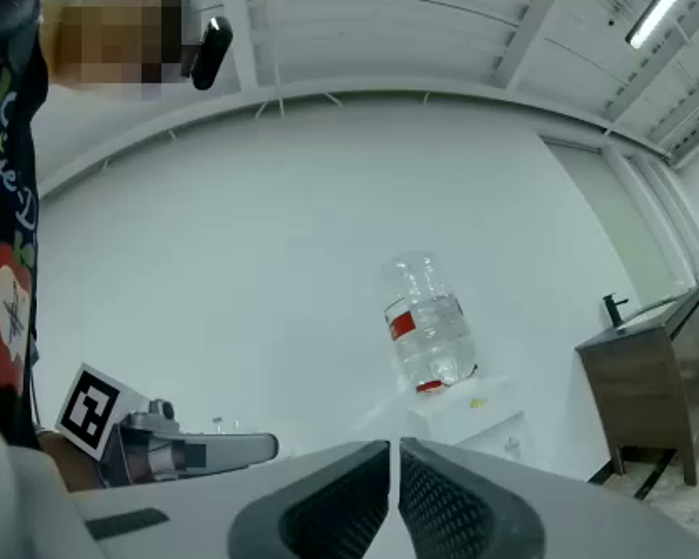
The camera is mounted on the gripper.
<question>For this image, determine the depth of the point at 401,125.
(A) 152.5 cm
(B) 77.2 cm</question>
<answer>(A)</answer>
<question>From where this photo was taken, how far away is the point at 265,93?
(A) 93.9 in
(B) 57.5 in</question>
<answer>(B)</answer>
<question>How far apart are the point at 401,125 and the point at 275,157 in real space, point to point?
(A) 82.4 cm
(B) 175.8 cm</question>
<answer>(A)</answer>
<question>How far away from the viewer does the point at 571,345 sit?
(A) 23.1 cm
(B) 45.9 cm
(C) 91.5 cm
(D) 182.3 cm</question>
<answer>(C)</answer>
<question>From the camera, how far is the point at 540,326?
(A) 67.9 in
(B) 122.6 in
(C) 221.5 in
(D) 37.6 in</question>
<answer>(D)</answer>
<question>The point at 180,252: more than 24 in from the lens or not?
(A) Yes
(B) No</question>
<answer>(A)</answer>
